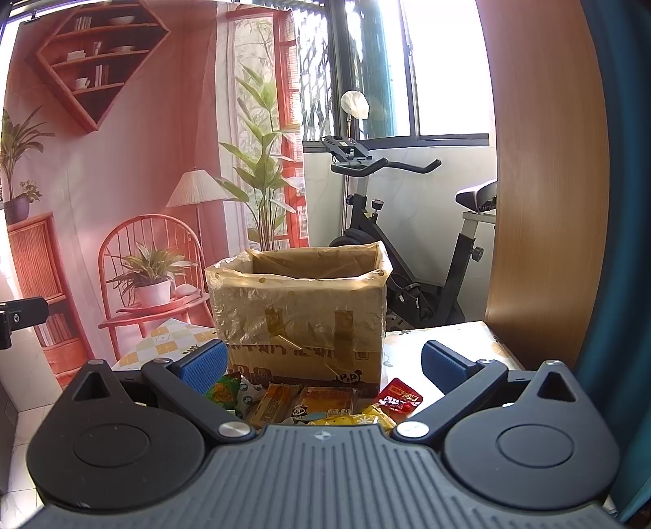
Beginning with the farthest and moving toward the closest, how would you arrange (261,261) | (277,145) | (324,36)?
(324,36), (277,145), (261,261)

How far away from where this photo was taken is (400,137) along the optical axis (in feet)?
5.134

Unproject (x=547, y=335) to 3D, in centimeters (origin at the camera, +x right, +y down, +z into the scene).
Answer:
(49.5, 14.9, 52.3)

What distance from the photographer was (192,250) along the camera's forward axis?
1.040 meters

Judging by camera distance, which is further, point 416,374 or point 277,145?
point 277,145

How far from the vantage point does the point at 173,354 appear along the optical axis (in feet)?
2.113

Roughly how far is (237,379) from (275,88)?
1122mm

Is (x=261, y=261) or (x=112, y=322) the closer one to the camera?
(x=261, y=261)

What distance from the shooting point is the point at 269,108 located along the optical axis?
3.615ft

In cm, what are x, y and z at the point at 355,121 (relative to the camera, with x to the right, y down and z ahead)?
(21.6, -95.1, 180.4)

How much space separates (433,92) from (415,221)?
727 millimetres

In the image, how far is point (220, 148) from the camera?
1.017 meters

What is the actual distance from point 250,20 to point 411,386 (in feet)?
4.587

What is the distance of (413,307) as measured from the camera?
1.234 meters

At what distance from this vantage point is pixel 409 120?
4.972ft

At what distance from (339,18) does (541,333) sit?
218.2cm

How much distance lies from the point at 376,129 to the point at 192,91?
117.4 cm

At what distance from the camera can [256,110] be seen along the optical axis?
3.505ft

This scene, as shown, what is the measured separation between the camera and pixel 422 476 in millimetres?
42

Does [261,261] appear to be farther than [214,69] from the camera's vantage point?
No

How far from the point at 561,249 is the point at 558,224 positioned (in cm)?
5.2

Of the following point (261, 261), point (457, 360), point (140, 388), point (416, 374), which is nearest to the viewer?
point (140, 388)

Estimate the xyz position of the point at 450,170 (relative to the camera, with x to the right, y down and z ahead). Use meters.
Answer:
(0.581, -0.442, 1.247)
